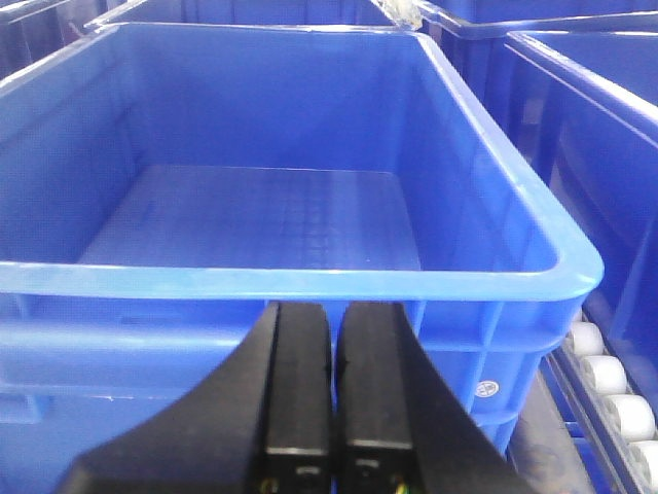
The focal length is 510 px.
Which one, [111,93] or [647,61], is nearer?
[111,93]

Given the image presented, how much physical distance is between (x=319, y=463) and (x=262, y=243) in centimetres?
39.6

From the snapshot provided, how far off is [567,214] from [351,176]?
37.4 centimetres

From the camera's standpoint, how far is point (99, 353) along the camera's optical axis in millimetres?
178

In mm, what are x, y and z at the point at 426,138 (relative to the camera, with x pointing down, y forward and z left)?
(-74, 436, -94)

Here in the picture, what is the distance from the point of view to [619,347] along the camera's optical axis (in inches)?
14.52

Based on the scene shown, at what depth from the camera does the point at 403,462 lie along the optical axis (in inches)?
2.82

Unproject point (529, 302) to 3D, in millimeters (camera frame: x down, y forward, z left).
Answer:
(28, 185, -77)

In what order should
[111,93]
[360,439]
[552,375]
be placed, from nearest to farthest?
[360,439] → [552,375] → [111,93]

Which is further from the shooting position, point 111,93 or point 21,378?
point 111,93

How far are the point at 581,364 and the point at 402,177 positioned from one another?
252mm

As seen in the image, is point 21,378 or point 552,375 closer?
point 21,378

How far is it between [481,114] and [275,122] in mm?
291

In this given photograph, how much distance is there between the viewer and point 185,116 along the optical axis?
1.831ft

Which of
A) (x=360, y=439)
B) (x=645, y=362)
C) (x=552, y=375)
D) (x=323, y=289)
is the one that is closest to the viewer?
(x=360, y=439)

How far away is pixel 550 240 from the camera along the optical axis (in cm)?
19.8

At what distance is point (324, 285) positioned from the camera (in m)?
0.170

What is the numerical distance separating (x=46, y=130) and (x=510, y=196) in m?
0.321

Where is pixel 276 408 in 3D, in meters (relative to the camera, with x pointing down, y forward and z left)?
(0.029, 0.082, 0.007)

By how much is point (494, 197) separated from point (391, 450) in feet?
0.697

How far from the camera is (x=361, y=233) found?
19.07 inches

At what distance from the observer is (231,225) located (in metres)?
0.488

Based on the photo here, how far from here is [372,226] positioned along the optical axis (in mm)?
495
